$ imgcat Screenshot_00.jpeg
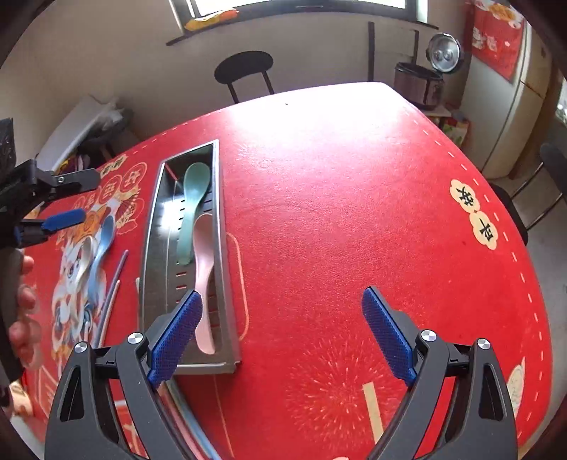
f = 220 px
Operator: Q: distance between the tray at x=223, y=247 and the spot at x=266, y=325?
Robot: Just about 3.2 inches.
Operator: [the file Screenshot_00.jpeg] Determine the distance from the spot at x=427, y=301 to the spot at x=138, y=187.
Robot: About 18.0 inches, straight-line.
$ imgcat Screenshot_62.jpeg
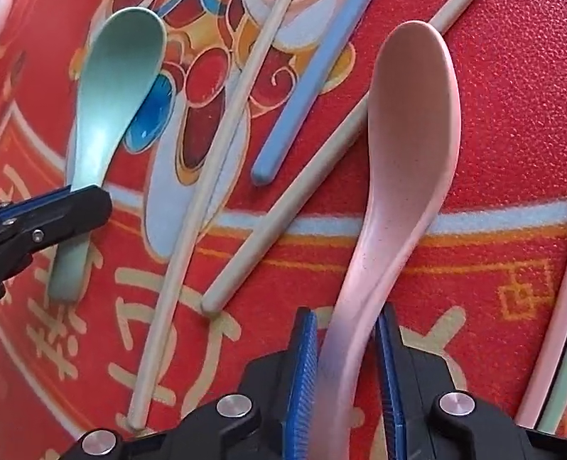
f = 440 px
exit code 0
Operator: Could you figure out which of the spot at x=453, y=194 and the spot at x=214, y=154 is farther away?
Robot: The spot at x=214, y=154 is farther.
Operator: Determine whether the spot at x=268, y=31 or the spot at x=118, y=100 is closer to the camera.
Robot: That would be the spot at x=268, y=31.
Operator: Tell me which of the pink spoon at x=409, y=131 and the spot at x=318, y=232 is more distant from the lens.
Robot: The spot at x=318, y=232 is deeper.
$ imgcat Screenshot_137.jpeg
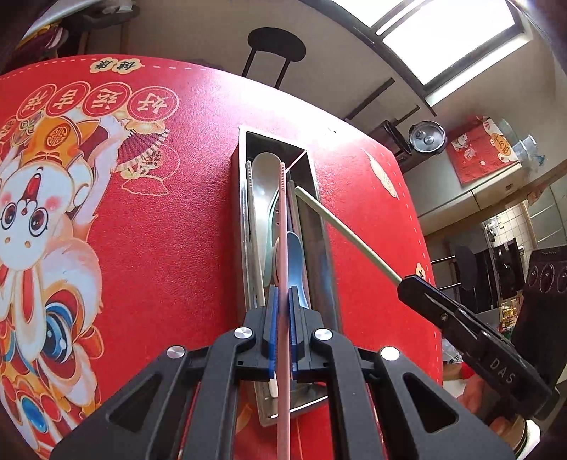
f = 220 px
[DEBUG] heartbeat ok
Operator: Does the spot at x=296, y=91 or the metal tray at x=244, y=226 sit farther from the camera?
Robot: The spot at x=296, y=91 is the more distant one.
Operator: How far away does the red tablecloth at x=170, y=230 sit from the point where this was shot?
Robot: It's about 7.1 inches away.
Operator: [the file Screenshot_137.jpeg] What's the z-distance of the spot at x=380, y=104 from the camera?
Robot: Approximately 44.0 inches.
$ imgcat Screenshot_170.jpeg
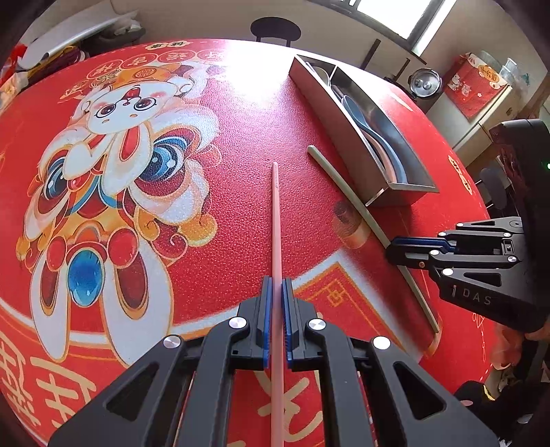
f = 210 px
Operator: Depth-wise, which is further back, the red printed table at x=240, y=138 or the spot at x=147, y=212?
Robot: It would be the red printed table at x=240, y=138.
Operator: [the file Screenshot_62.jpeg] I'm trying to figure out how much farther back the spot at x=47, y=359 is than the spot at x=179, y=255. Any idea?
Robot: Around 2.1 inches, I think.
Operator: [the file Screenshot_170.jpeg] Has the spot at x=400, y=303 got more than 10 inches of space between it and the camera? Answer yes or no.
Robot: No.
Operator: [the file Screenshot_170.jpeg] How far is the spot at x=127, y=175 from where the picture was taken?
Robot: About 5.3 inches.
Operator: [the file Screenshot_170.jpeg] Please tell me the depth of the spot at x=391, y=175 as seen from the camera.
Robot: It's roughly 7.8 inches from the lens.
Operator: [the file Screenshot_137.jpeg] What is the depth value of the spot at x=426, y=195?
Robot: About 57.0 inches from the camera.
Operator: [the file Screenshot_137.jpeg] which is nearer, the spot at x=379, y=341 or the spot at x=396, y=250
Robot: The spot at x=379, y=341 is nearer.
